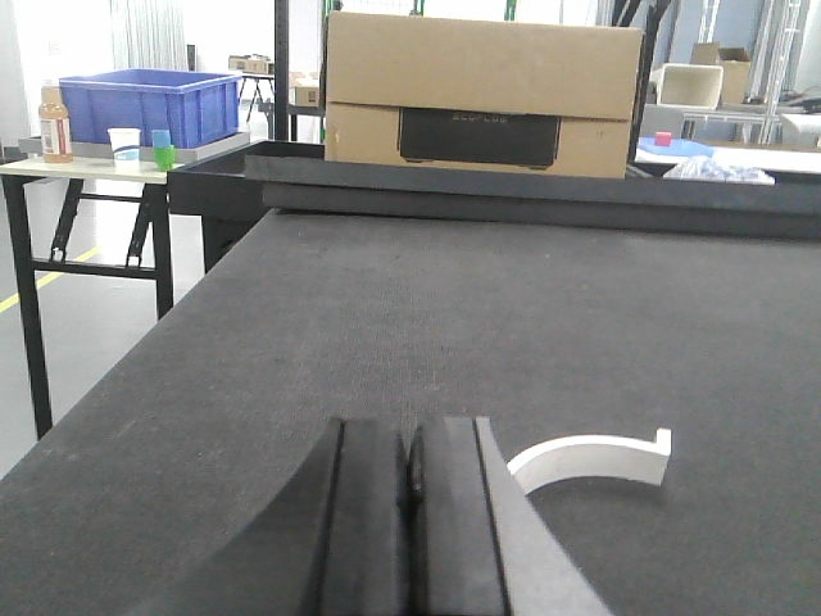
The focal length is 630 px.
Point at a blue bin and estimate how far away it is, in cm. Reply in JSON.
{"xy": [148, 103], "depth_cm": 144.2}
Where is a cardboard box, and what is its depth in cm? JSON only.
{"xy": [480, 91], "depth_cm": 92.8}
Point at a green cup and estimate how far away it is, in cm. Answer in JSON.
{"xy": [166, 157], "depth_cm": 136.8}
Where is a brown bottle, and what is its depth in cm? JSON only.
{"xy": [55, 123], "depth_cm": 136.5}
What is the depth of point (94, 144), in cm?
144.7
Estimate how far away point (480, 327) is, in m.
0.59
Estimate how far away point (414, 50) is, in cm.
91.6
